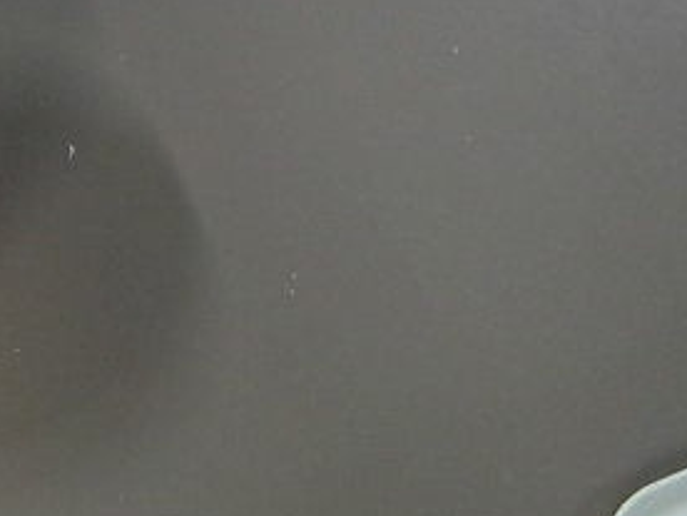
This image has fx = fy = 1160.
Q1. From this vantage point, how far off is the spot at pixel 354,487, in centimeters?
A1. The camera is 47.8 centimeters from the spot at pixel 354,487.

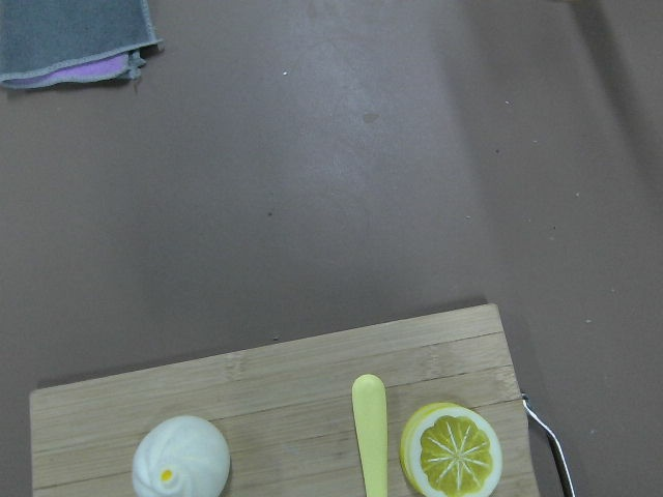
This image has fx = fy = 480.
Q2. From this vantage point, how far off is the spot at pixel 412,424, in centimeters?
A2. The camera is 30.5 centimeters from the spot at pixel 412,424.

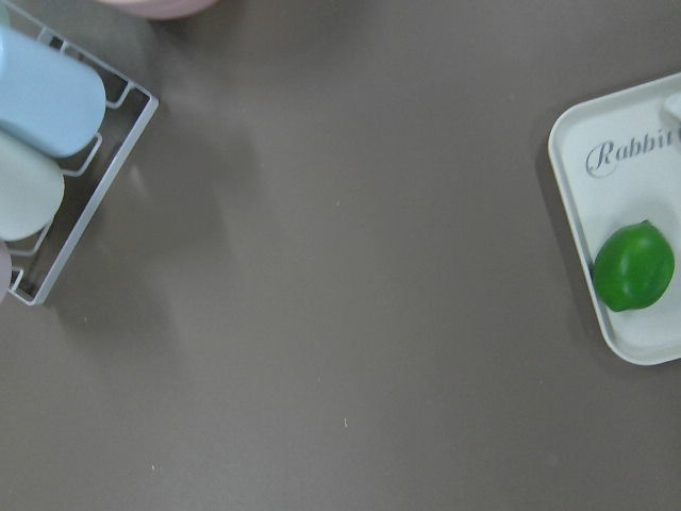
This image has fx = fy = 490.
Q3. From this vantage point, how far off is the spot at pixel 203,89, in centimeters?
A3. The camera is 45.9 centimeters from the spot at pixel 203,89.

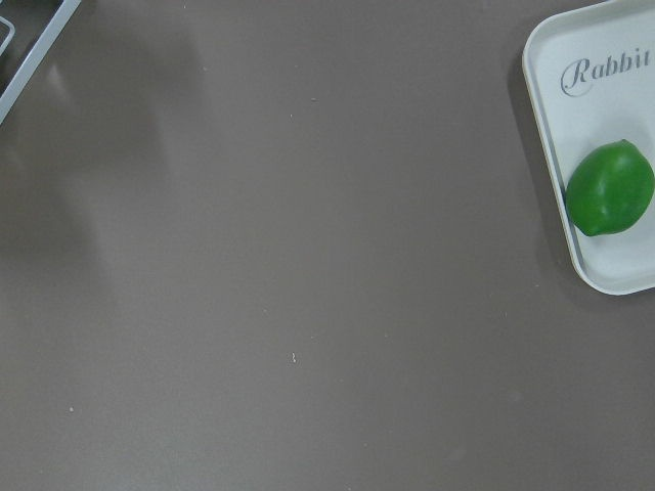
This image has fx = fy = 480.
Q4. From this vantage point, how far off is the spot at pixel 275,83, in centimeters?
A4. The camera is 37.9 centimeters from the spot at pixel 275,83.

